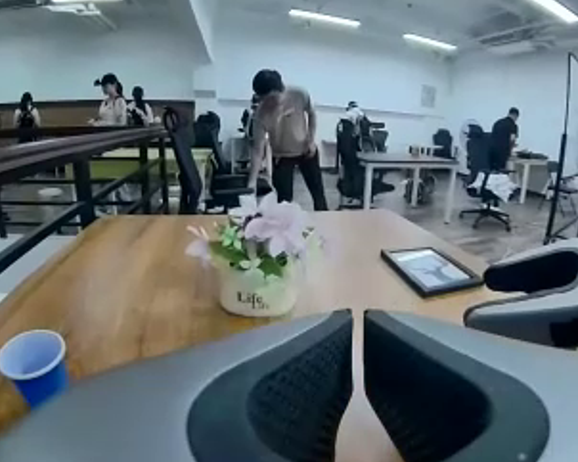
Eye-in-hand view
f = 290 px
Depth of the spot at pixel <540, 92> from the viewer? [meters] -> 3.672m
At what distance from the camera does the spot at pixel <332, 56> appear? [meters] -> 5.169m
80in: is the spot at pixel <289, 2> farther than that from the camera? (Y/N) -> Y
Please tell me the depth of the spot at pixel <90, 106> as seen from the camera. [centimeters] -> 454.3cm
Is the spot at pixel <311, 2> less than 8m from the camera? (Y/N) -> Y
